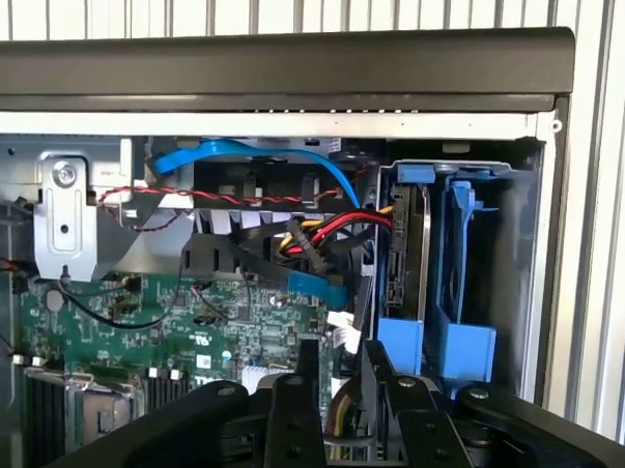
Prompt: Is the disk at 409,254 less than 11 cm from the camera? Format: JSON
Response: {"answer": false}

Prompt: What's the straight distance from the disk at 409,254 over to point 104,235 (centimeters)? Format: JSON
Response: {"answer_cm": 21.5}

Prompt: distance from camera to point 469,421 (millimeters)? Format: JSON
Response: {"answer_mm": 98}

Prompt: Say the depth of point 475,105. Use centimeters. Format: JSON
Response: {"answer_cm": 17.3}

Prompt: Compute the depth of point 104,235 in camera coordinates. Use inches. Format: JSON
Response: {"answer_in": 11.3}

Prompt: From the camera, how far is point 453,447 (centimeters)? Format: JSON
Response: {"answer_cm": 7.6}

